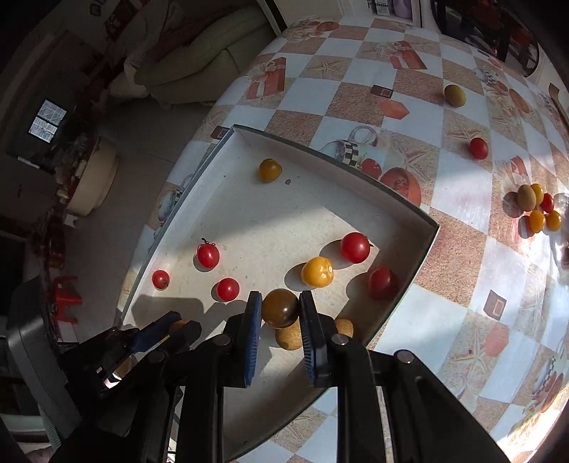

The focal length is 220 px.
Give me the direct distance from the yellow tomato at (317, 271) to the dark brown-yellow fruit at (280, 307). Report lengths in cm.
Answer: about 5.0 centimeters
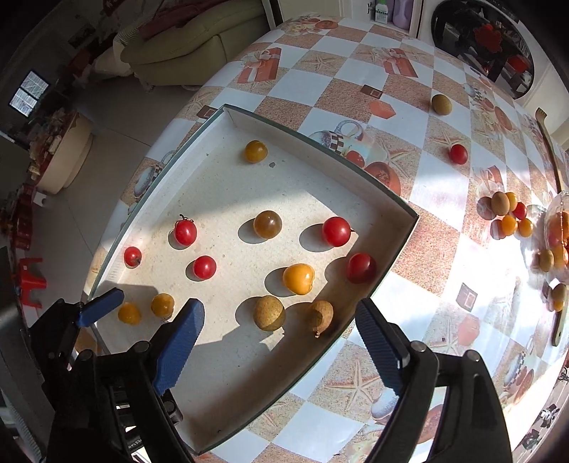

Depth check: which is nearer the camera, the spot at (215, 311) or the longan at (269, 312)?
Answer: the longan at (269, 312)
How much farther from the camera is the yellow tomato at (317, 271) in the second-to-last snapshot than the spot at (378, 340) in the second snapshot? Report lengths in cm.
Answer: 7.1 centimeters
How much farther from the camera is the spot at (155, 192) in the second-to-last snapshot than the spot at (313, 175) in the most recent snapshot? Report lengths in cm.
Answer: 100.9 centimeters
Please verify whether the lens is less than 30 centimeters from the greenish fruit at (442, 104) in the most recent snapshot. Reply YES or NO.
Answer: YES
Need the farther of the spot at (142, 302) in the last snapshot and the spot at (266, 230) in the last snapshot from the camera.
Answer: the spot at (142, 302) in the last snapshot
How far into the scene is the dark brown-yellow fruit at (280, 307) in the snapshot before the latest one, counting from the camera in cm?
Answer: about 11.1 centimeters
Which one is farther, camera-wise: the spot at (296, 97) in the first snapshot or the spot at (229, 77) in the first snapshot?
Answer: the spot at (229, 77) in the first snapshot
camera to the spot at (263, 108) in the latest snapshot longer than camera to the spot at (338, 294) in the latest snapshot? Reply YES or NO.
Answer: YES
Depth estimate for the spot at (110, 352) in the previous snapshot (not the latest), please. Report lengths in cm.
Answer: about 12.7 centimeters
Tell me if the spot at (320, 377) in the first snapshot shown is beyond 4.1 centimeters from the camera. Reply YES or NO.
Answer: YES
